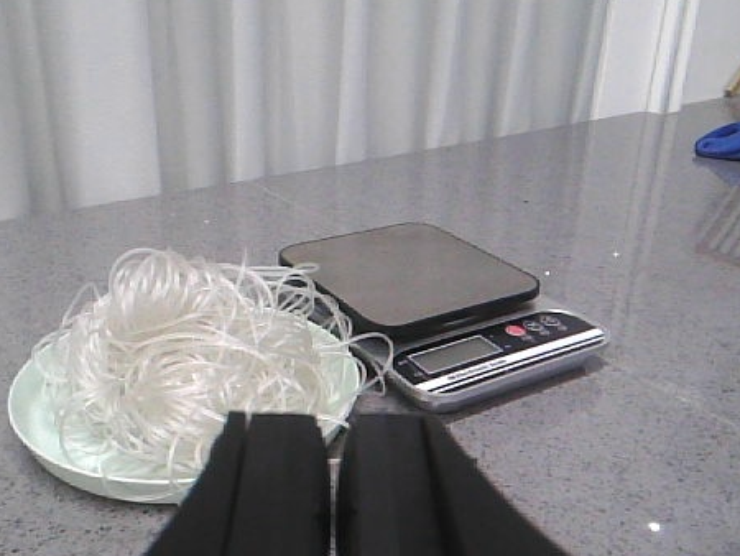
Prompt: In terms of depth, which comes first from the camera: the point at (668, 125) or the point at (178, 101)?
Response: The point at (178, 101), I think.

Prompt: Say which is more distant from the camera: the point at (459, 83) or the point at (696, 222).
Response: I think the point at (459, 83).

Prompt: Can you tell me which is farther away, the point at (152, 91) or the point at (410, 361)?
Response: The more distant is the point at (152, 91).

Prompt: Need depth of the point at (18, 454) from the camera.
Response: The depth is 39.6 cm.

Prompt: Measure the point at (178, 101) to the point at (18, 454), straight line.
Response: About 49.8 cm, straight-line.

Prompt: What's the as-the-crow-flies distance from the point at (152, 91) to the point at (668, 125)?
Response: Best guess: 74.1 cm.

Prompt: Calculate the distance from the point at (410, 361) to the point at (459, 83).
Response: About 64.4 cm.

